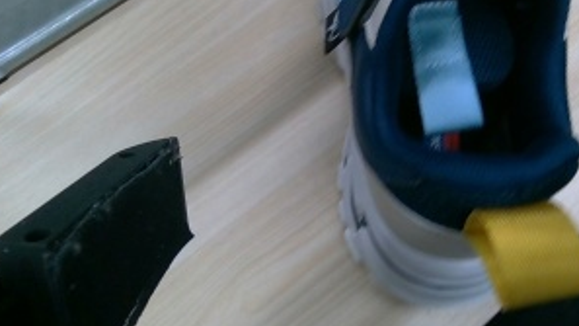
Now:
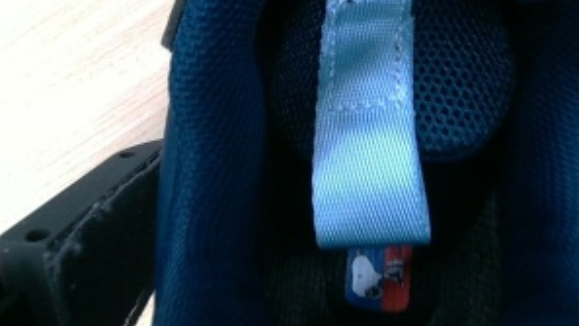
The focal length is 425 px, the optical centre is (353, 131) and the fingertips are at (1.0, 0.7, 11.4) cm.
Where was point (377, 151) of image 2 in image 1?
[453, 85]
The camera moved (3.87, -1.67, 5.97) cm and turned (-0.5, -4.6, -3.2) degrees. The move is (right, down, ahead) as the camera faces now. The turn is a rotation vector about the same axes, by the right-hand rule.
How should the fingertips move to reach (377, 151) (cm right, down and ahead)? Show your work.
In image 1: (453, 85)
Lens distortion: small
Without the rotation = (453, 85) rotated by (0.5, 4.6, 3.2) degrees = (492, 87)
Disparity in x = 492 − 377 = 115 px
Pixels from centre = 492 − 353 = 139 px
Depth = (focal length × move right − pixels from centre × move ahead) ÷ disparity = (425 × 3.87 − 139 × 5.97) ÷ 115 = (1644.75 − 829.83) ÷ 115 = 814.92 ÷ 115 = 7.1 cm
Right of the camera = (x − centre x) × depth ÷ focal length = (377 − 353) × 7.1 ÷ 425 = 0.4 cm
Down from the camera = (y − centre y) × depth ÷ focal length = (151 − 131) × 7.1 ÷ 425 = 0.3 cm
From the fingertips = (right, down, depth) − fingertips = (0.4, 0.3, 7.1) − (1.0, 0.7, 11.4) = (-0.6, -0.4, -4.3) cm
Between the fingers? maybe
